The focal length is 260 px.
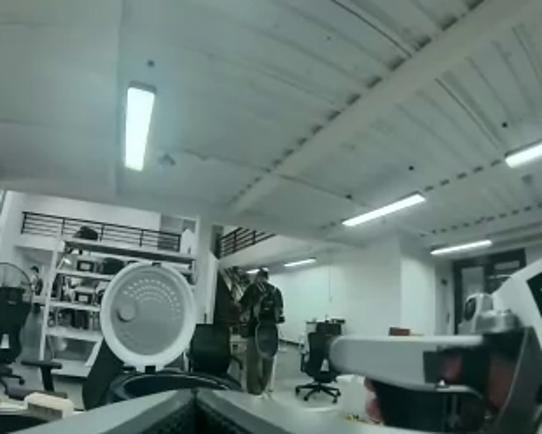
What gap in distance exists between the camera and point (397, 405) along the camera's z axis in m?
0.134

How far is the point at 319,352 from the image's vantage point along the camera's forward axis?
10.883 feet

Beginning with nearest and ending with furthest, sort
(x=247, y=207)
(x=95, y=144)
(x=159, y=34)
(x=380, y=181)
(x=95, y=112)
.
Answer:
(x=159, y=34) < (x=95, y=112) < (x=95, y=144) < (x=380, y=181) < (x=247, y=207)

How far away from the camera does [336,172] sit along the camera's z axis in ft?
11.386

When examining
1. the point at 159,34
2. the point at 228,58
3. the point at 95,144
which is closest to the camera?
the point at 159,34

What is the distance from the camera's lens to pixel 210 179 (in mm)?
3603

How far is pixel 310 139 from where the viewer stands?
2814 millimetres

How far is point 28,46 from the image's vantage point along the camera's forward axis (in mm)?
1278

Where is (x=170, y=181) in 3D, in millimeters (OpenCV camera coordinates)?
(-1384, -541, 3551)

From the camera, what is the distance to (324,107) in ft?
7.883

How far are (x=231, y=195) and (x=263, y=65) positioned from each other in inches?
92.48

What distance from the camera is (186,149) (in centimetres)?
288.9

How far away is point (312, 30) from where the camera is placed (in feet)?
5.522

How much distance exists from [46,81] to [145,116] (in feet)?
3.265

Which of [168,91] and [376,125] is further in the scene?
[376,125]

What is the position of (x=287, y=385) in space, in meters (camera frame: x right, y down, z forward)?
(0.382, 2.581, 3.662)

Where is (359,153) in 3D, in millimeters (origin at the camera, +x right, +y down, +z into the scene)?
(989, -713, 3041)

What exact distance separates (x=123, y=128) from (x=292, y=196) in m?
2.603

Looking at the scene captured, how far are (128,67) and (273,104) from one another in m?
1.237

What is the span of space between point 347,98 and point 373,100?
227 millimetres

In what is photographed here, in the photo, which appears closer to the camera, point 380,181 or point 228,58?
point 228,58

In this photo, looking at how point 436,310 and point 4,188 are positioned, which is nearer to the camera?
point 4,188

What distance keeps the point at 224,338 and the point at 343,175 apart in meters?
2.512
